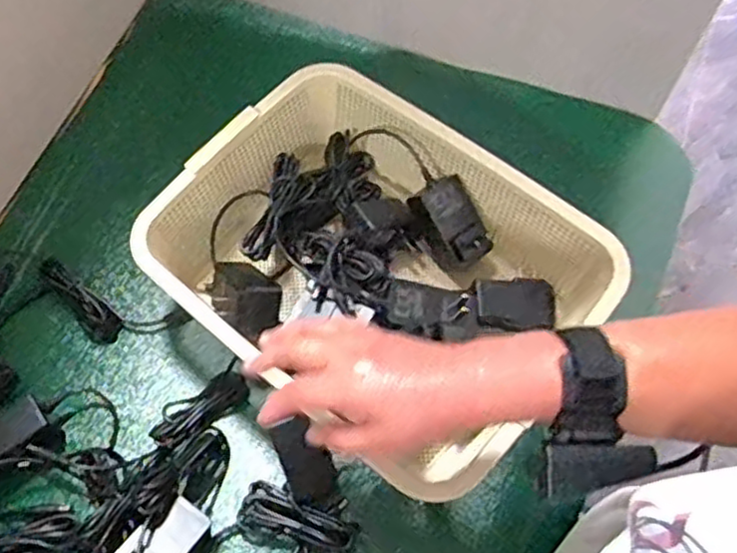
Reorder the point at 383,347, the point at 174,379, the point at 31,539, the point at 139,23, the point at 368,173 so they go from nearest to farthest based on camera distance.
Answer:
the point at 383,347 → the point at 31,539 → the point at 174,379 → the point at 368,173 → the point at 139,23

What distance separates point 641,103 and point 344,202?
0.326 meters

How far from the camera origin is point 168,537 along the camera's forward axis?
55.5 cm

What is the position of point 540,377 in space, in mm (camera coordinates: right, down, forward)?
(99, 59, 427)

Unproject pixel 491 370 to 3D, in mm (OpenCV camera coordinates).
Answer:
(72, 55, 430)

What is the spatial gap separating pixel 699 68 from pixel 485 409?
1.687 meters

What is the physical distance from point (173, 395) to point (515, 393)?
1.139ft

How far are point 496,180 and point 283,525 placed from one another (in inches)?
13.35

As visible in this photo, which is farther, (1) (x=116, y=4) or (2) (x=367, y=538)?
(1) (x=116, y=4)

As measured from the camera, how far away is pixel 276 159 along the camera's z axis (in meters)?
0.692

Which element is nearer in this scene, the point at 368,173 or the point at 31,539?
the point at 31,539

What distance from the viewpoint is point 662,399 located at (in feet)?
1.404

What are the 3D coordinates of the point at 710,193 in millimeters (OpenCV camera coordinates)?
(739, -180, 1613)

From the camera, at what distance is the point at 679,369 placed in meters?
0.417

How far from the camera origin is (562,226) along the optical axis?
616mm

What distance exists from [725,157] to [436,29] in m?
1.079

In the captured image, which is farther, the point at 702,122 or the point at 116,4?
the point at 702,122

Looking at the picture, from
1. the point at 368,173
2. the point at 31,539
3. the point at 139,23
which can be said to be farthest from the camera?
the point at 139,23

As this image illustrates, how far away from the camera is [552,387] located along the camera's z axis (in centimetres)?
42.5

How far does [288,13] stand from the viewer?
0.814m

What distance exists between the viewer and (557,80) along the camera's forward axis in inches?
30.28

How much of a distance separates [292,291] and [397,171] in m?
0.160

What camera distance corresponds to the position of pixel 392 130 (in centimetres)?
66.6
